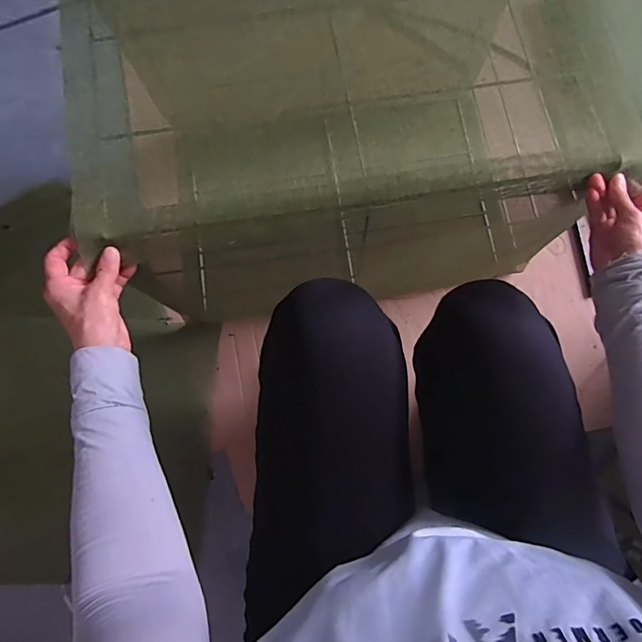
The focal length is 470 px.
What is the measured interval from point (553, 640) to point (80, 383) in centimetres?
41.4

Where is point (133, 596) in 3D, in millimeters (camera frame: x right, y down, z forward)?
(-128, 189, 340)

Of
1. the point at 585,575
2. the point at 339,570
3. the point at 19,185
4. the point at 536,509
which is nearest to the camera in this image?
the point at 585,575

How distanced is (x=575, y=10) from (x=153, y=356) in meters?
0.81

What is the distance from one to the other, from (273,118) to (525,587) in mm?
479

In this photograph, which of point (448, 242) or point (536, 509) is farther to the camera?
point (448, 242)

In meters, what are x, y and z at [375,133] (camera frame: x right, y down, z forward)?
(0.060, -0.204, 0.498)

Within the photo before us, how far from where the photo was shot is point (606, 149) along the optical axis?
19.20 inches

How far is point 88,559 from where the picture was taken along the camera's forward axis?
0.37 m

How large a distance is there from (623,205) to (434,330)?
259 millimetres

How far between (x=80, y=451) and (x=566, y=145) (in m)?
0.56

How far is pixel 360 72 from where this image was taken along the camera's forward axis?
1.724 feet

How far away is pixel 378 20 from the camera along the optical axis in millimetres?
536

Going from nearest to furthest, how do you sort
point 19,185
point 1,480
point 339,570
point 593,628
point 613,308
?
point 593,628, point 339,570, point 613,308, point 1,480, point 19,185

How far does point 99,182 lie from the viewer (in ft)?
1.69

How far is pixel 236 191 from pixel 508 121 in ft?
0.99

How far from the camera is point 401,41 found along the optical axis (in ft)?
1.74

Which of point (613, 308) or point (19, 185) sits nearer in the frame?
point (613, 308)

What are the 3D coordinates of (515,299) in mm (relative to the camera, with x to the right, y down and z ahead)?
(191, -22, 444)

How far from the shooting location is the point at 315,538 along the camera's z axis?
16.36 inches

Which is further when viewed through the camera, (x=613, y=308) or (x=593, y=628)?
(x=613, y=308)

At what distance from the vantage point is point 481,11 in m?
0.52

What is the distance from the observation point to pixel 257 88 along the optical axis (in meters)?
0.52
